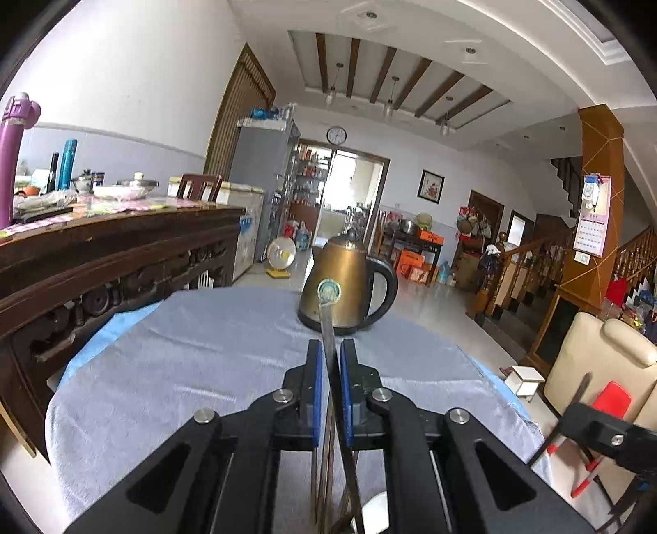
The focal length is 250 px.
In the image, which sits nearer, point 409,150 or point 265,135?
point 265,135

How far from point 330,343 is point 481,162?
18.335 feet

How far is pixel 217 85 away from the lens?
5.576ft

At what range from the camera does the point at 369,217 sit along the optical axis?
183.62 inches

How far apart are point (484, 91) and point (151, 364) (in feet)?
11.447

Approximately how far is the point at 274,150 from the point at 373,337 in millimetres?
2737

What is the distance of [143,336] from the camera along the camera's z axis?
13.93 inches

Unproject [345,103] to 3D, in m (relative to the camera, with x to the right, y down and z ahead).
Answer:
(0.303, -2.988, 3.439)

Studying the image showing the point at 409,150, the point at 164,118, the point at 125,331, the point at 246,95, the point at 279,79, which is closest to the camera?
the point at 125,331

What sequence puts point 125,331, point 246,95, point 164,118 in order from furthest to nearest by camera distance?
1. point 246,95
2. point 164,118
3. point 125,331

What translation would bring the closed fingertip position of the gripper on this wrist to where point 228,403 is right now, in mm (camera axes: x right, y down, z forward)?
(-136, 132, 166)

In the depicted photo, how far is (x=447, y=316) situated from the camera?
283.2cm

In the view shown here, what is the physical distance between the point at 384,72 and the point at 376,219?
9.016 ft

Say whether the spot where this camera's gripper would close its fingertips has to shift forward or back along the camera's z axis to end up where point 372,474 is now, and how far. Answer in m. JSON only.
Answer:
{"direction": "forward", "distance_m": 0.107}

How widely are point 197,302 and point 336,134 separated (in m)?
4.551

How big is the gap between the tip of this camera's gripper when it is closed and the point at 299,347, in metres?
0.365

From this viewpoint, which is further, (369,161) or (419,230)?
(369,161)

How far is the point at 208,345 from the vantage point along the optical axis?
405 millimetres

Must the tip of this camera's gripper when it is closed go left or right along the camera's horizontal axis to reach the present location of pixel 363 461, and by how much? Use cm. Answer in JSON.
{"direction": "right", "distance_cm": 4.5}

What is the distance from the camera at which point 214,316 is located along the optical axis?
50.2 centimetres

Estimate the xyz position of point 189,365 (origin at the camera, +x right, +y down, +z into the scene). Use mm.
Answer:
(-218, 132, 340)

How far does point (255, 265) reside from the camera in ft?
9.447

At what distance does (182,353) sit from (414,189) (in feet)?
15.770

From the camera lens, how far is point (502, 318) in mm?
2558

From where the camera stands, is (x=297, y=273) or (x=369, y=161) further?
(x=369, y=161)

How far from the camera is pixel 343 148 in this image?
13.748 feet

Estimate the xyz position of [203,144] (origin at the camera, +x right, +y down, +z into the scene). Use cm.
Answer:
(-120.1, -132.4, 194.6)
